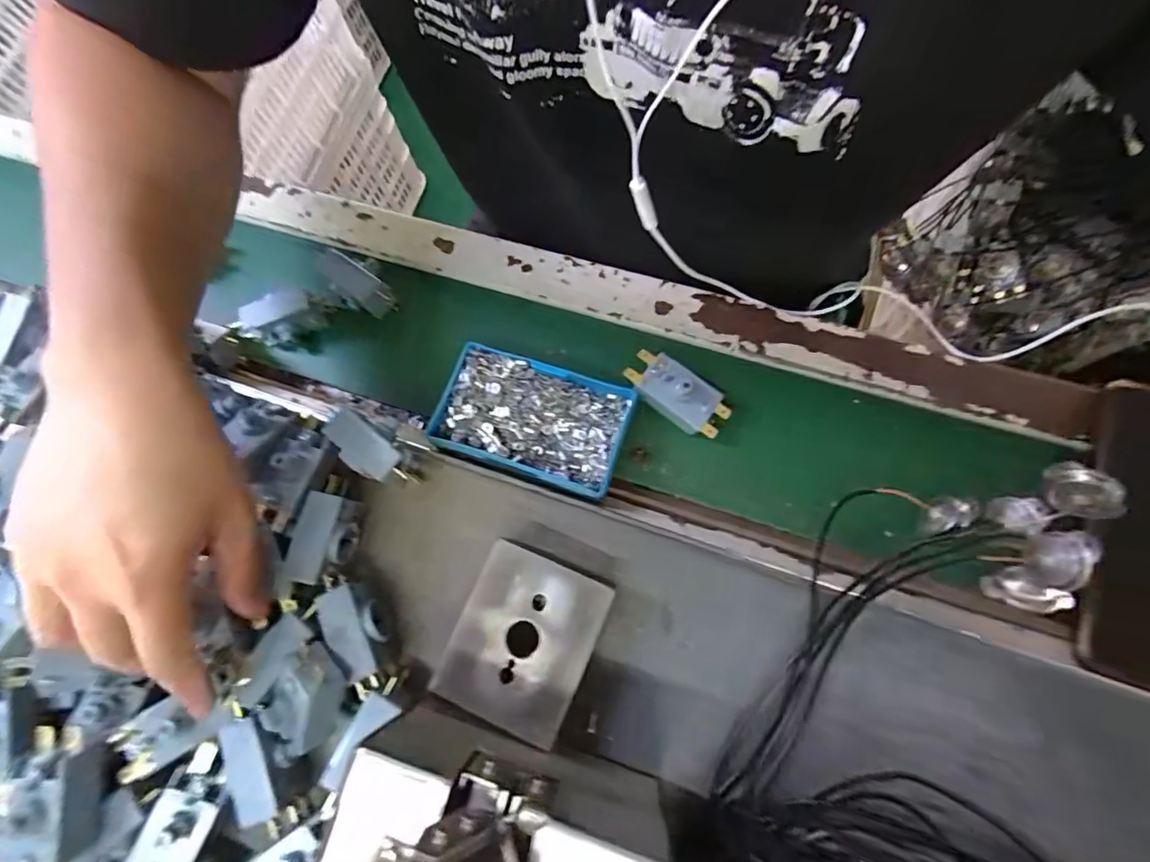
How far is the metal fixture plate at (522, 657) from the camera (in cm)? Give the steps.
Opposite edges: (558, 562), (487, 722)
Real size ~ 9.0 cm
Size in the image = sqrt((558 - 487)**2 + (722 - 562)**2) = 175 px
Focal length ~ 520 px
Distance = focal length * real size / size in the image = 520 * 9.0 / 175 = 26.7 cm
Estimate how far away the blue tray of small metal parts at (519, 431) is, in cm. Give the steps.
Opposite edges: (444, 389), (620, 448)
Real size ~ 11.8 cm
Size in the image = sqrt((620 - 444)**2 + (448 - 389)**2) = 186 px
Distance = focal length * real size / size in the image = 520 * 11.8 / 186 = 33.0 cm
